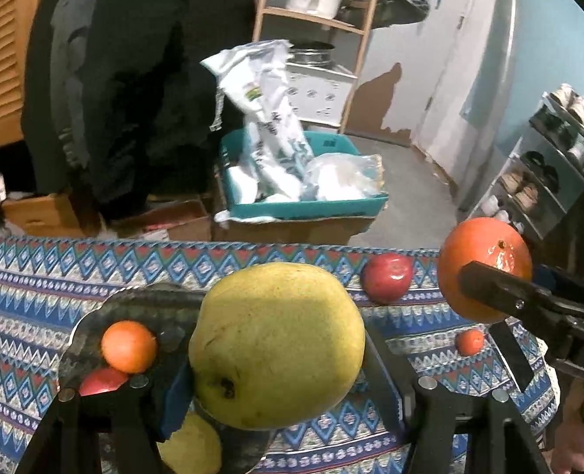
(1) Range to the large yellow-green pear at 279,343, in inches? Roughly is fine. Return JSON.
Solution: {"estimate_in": 3}
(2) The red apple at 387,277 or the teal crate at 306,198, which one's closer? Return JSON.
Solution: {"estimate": "red apple"}
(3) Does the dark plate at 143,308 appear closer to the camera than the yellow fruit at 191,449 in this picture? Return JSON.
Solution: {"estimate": false}
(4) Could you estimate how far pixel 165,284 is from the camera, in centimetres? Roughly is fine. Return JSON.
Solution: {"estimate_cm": 32}
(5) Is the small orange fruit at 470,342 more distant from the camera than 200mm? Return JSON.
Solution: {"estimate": true}
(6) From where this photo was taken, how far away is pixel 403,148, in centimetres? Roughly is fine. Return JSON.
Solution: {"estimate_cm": 178}
